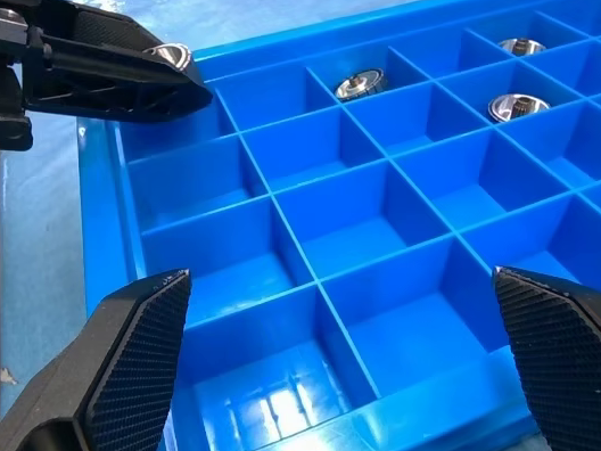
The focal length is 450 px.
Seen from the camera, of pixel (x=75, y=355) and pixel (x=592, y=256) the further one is pixel (x=592, y=256).
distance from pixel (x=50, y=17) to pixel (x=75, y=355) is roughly 6.7 inches
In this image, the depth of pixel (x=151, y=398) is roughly 3.1 inches.
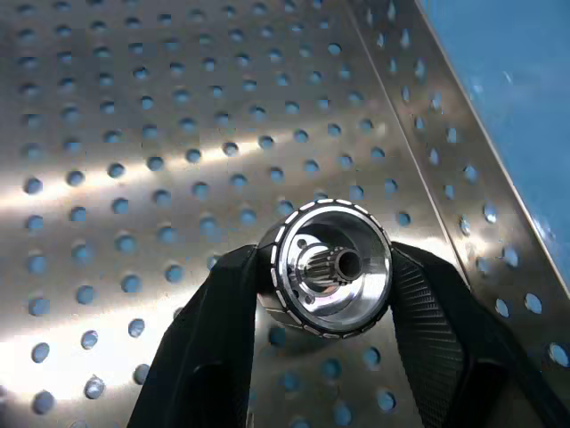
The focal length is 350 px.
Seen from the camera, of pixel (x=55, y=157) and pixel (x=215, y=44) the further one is pixel (x=215, y=44).
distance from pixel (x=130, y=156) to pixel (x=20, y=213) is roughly 1.8 inches
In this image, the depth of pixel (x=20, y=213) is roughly 5.3 inches.
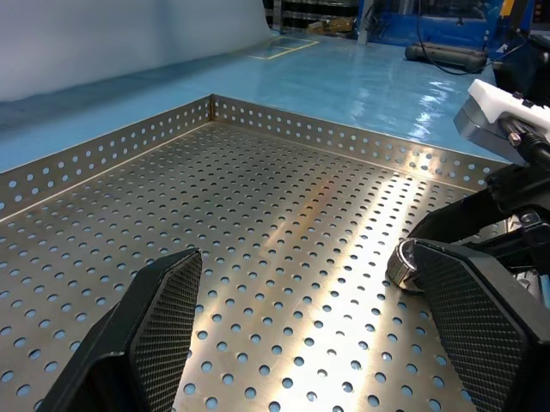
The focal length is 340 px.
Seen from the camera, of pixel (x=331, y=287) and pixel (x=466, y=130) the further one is pixel (x=331, y=287).
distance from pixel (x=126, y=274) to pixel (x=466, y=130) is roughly 9.5 inches
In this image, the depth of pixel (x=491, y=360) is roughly 2.7 inches.
